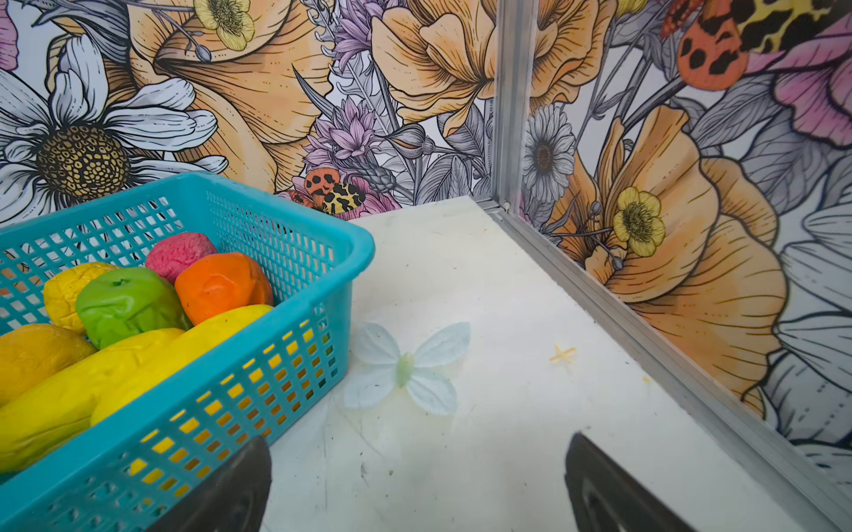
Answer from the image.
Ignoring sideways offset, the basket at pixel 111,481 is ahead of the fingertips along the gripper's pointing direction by 12mm.
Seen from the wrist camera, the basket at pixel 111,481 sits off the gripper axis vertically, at 32mm down.
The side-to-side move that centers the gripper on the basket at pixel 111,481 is 122mm to the left.
